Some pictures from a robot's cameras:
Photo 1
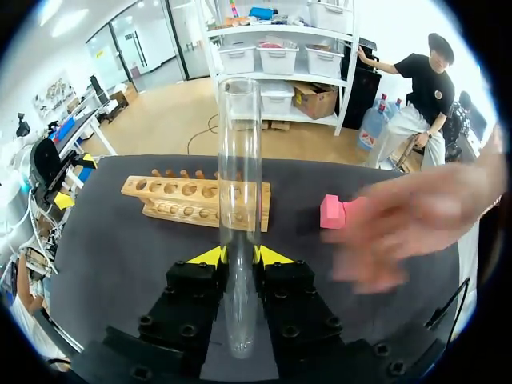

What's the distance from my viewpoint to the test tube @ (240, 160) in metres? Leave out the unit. 0.092
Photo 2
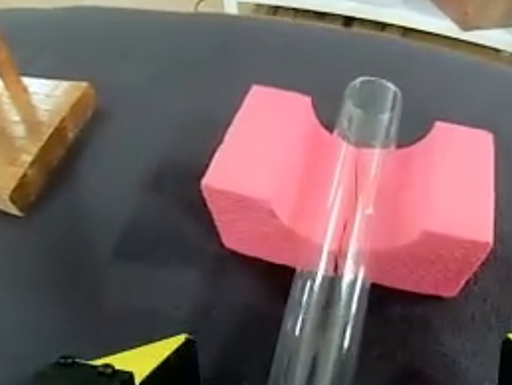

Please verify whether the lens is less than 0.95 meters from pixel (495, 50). No.
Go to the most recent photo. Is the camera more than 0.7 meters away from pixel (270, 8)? Yes.
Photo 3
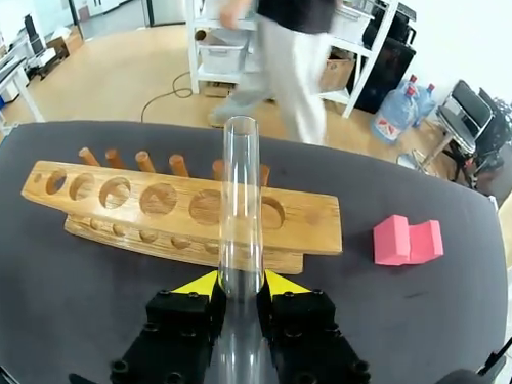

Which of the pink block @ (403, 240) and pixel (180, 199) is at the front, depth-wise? pixel (180, 199)
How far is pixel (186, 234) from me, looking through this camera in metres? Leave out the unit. 0.107
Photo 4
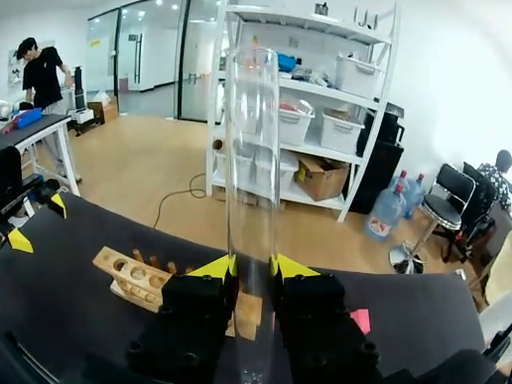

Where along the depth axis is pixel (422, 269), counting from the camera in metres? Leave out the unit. 1.208
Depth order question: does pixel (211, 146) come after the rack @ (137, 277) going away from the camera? Yes.
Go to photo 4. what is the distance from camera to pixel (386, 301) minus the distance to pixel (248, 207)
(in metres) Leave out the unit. 0.216
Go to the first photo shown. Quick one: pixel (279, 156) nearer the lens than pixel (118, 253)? No.
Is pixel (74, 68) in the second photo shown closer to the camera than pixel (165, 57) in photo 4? Yes.
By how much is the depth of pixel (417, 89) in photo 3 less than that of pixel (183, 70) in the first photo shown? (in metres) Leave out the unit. 1.398
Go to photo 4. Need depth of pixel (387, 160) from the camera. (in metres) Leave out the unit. 1.448
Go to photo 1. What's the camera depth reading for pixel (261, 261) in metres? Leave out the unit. 0.093
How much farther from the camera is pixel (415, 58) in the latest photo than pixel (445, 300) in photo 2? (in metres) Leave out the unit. 1.031
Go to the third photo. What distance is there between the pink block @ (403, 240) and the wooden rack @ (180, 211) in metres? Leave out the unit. 0.198
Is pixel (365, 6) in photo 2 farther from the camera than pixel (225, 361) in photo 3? Yes.
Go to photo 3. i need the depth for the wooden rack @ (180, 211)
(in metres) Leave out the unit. 0.111
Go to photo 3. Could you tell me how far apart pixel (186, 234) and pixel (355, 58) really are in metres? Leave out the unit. 1.662
